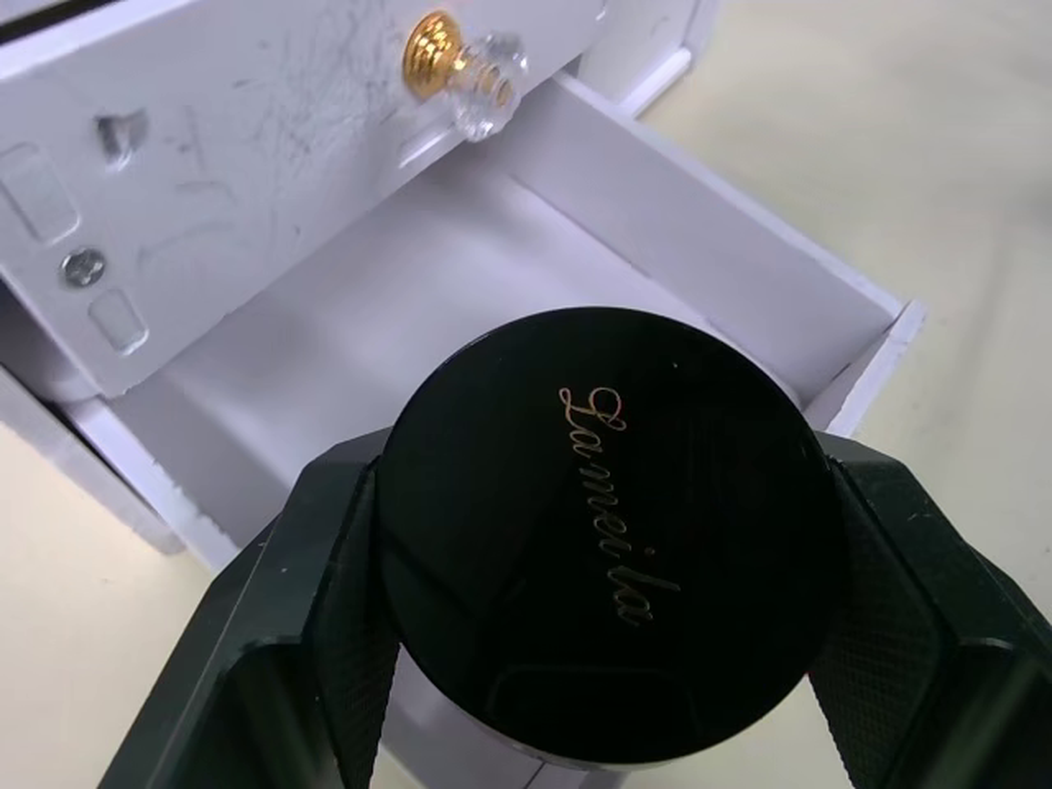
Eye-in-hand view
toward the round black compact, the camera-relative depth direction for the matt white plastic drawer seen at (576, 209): closer
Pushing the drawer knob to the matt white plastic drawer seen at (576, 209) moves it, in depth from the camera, farther
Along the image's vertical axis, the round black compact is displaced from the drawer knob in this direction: down.
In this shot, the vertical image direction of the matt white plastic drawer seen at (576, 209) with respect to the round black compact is up.
